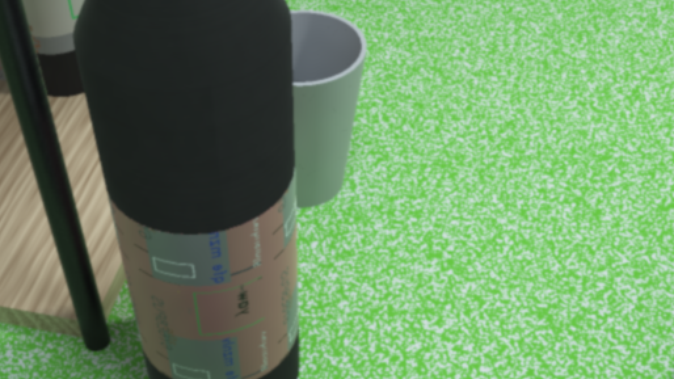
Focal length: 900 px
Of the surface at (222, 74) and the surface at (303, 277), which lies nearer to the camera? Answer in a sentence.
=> The nearer to the camera, of the surface at (222, 74) and the surface at (303, 277), is the surface at (222, 74).
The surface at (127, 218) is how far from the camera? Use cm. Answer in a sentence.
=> From the viewpoint of this photo, the surface at (127, 218) is 38.4 centimetres away.
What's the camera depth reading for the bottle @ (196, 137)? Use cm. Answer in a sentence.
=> In this image, the depth of the bottle @ (196, 137) is roughly 34.0 centimetres.
